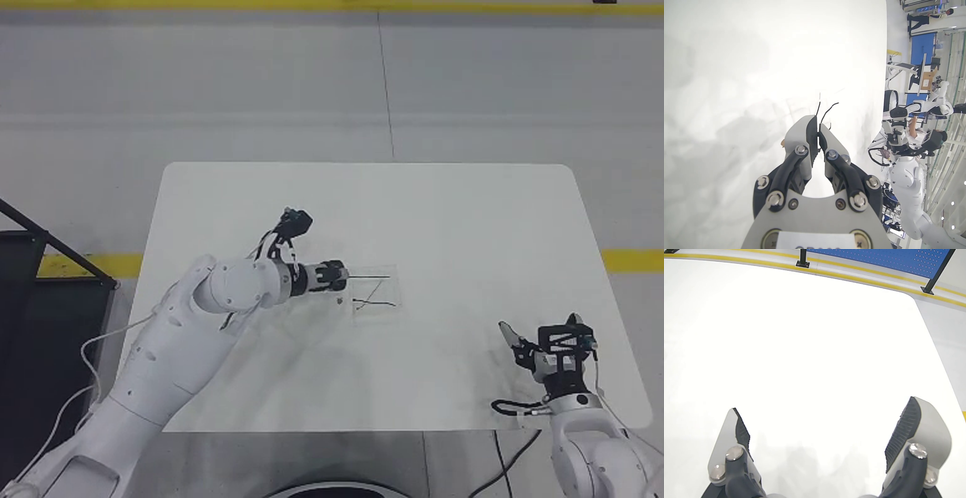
Q: Estimate the real-world distance between the spot at (947, 321) and the spot at (899, 333).
A: 73.6 inches
Q: Please identify which of the spot at (903, 261) and the spot at (742, 269) is nearest the camera.
A: the spot at (742, 269)
Q: The spot at (914, 414) — depth?
A: 3.3 inches
Q: Give me the range from the camera to the spot at (947, 321).
A: 66.1 inches
Q: Not the pixel distance, the real one: how far is the spot at (807, 472) from the spot at (742, 269)?
A: 17.6 inches
Q: How far off is the spot at (837, 281) from whoever took this picture?
A: 17.1 inches
Q: If you stretched a string from the spot at (903, 261) straight to the spot at (914, 414), how long would it be?
A: 89.6 inches
Q: In this photo, does the spot at (807, 472) lie less than 3 inches from the point the shot was taken from? Yes or no?
A: no
